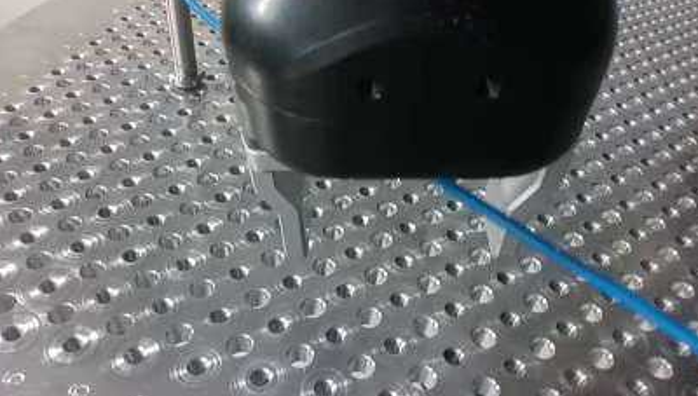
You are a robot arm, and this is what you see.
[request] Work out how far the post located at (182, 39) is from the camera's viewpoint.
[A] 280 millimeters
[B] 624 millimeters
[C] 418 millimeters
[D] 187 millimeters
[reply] [A] 280 millimeters
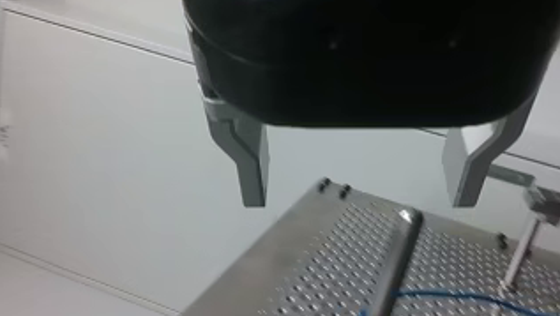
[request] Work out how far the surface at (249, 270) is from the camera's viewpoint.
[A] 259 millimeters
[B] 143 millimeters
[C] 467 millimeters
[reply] [C] 467 millimeters
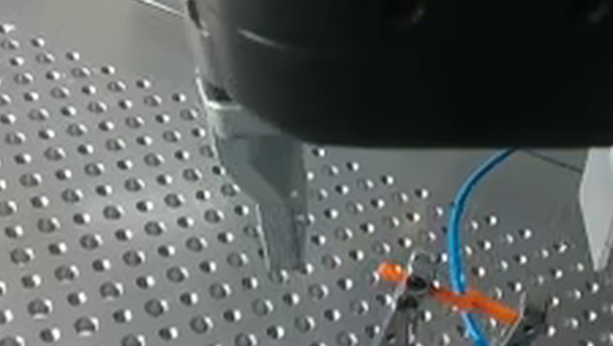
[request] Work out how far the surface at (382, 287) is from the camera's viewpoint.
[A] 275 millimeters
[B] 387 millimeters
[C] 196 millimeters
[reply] [B] 387 millimeters
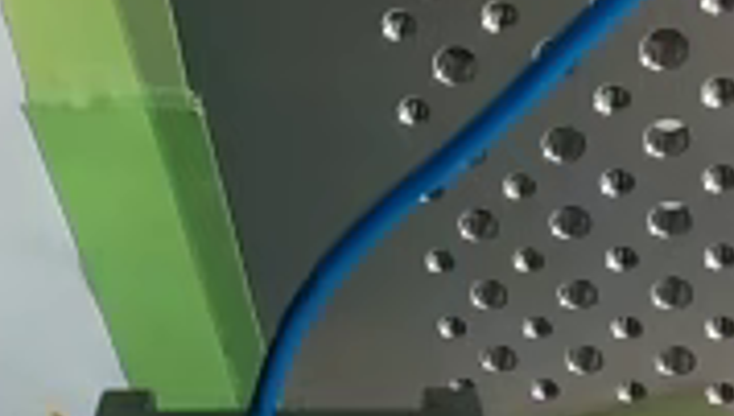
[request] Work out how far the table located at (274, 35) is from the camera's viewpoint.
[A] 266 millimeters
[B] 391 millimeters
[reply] [A] 266 millimeters
